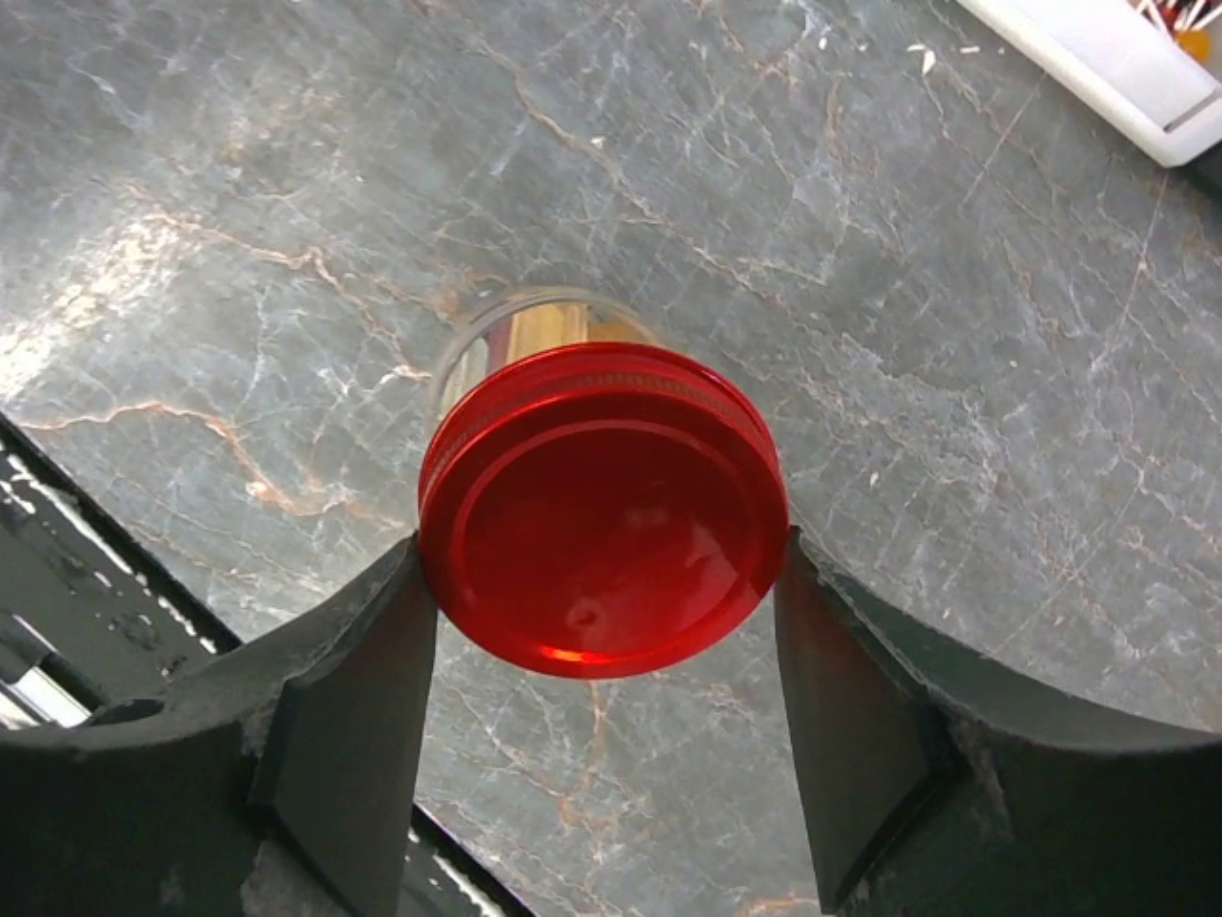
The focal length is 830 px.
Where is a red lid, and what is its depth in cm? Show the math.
Pixel: (602, 488)
Edges: (421, 510), (785, 510)
Size in pixels = 785 - 421 = 364 px
True size ≈ 5.9 cm
Distance = focal length · true size / size in pixels = 830 · 5.9 / 364 = 13.5 cm
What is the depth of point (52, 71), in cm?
25.0
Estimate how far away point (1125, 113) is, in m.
0.29
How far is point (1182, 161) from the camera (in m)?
0.30
